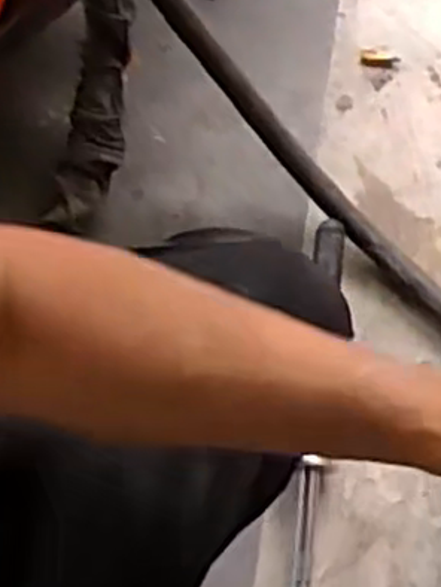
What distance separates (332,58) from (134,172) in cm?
22.7

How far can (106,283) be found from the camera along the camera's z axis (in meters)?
0.436

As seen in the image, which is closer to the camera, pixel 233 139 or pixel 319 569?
pixel 319 569

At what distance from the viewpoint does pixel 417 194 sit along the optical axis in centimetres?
94.2

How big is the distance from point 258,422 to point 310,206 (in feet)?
1.639

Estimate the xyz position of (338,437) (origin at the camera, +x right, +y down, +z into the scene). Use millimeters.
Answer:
(52, 62, 448)

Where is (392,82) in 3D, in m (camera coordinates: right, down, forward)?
(0.168, -0.206, 0.965)

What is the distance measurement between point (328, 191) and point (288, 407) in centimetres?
47.0

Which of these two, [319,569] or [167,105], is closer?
[319,569]

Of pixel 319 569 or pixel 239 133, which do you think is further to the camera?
pixel 239 133

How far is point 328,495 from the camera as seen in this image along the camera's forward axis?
84.0cm

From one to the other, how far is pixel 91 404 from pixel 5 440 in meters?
0.116

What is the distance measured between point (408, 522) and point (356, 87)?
0.406 m

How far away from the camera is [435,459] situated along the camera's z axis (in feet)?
1.431

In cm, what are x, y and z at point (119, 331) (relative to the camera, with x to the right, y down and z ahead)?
(-4.2, 1.5, 43.3)

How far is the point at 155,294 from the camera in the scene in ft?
1.439

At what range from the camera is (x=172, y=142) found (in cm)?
93.4

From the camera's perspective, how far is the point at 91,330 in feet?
1.417

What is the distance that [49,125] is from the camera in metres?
0.940

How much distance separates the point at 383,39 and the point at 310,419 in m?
0.631

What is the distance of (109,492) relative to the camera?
1.760 feet
